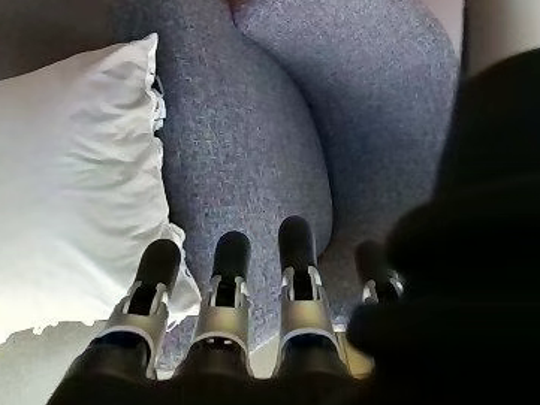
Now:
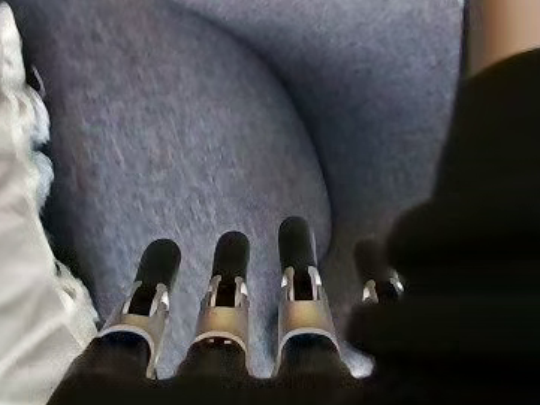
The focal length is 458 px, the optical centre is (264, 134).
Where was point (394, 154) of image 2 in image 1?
[389, 177]
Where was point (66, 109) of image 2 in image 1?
[179, 109]
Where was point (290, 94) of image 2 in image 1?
[312, 115]
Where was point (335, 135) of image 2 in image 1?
[344, 154]
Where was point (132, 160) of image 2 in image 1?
[218, 152]
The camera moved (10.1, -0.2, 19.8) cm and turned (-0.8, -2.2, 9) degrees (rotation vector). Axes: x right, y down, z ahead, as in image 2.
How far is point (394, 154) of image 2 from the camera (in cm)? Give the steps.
Match in image 1: (389, 177)
Lens distortion: small
With the camera's turn undone = (389, 177) rotated by (0.8, 2.2, -9) degrees = (413, 149)
Parallax in x = 413 - 394 = 19 px
Pixels from centre = 413 - 264 = 149 px
Depth = (focal length * move right - pixels from centre * move ahead) / parallax = (458 * 10.1 - 149 * 19.8) / 19 = (4625.8 - 2950.2) / 19 = 1675.6 / 19 = 88.2 cm
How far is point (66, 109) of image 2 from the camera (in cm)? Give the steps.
Match in image 1: (179, 109)
Lens distortion: small
With the camera's turn undone = (179, 109) rotated by (0.8, 2.2, -9) degrees = (194, 115)
Parallax in x = 194 - 66 = 128 px
Pixels from centre = 194 - 264 = -70 px
Depth = (focal length * move right - pixels from centre * move ahead) / parallax = (458 * 10.1 - (-70) * 19.8) / 128 = (4625.8 - (-1386)) / 128 = 6011.8 / 128 = 47.0 cm
